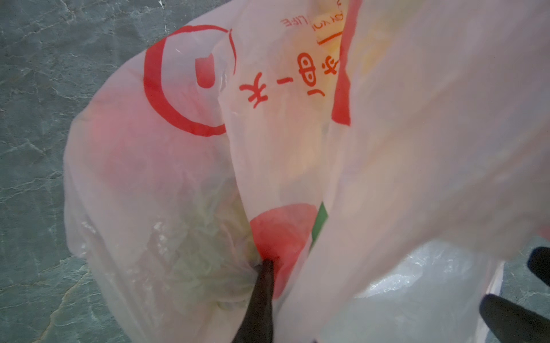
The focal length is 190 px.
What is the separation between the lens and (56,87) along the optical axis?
0.15 m

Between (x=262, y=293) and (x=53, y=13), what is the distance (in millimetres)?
246

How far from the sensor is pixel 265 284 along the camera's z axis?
7.9 centimetres

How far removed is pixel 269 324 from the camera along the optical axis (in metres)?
0.07

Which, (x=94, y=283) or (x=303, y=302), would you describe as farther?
(x=94, y=283)

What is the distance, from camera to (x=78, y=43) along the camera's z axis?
0.506ft

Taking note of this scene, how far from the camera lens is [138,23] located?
0.16 metres

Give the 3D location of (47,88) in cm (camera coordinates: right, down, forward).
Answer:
(-17.9, -5.4, 15.1)

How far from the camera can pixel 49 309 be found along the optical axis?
0.15m

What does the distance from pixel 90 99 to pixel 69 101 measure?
0.02 metres

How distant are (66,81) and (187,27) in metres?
0.10

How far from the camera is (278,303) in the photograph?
0.08 meters

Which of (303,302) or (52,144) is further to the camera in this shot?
(52,144)

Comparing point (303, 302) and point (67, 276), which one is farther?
point (67, 276)

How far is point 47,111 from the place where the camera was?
5.91 inches

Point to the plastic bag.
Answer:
(178, 178)

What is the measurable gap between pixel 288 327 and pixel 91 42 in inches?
8.98

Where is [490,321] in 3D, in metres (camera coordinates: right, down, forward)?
(0.099, 0.069, 0.089)
